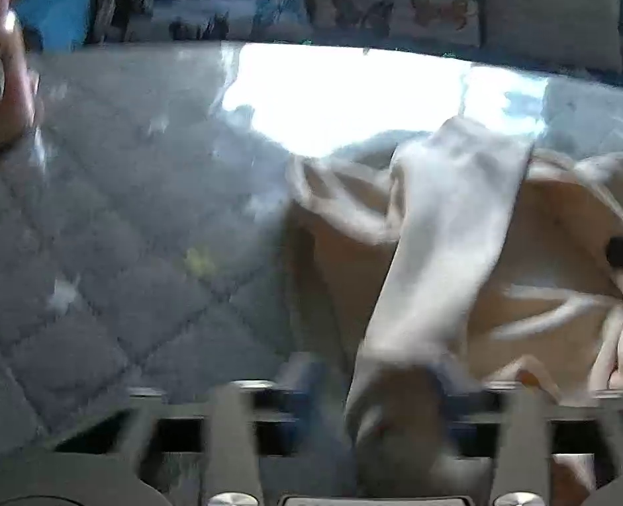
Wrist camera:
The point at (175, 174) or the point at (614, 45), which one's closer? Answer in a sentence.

The closer one is the point at (175, 174).

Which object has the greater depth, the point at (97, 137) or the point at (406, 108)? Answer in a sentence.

The farther one is the point at (406, 108).

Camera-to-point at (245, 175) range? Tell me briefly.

About 12.8 inches.

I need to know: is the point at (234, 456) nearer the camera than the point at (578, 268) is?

yes

